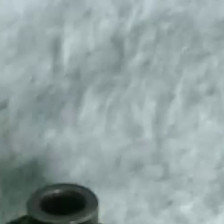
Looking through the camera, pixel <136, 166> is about 5 inches away.
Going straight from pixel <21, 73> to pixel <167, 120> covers 2 inches.
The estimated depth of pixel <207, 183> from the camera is 5 inches.
